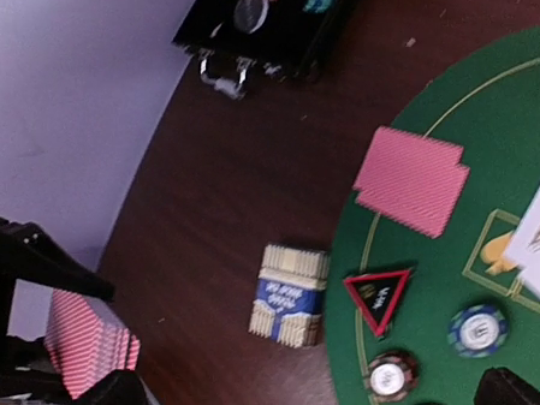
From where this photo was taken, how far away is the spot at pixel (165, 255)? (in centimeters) 53.9 centimeters
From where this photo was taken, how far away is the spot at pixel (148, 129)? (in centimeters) 66.7 centimeters
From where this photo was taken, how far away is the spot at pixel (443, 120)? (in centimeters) 33.7 centimeters
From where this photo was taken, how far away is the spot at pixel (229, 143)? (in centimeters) 51.0 centimeters
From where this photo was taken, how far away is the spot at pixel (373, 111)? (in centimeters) 38.9 centimeters
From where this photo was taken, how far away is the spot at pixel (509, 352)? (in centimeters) 25.9 centimeters
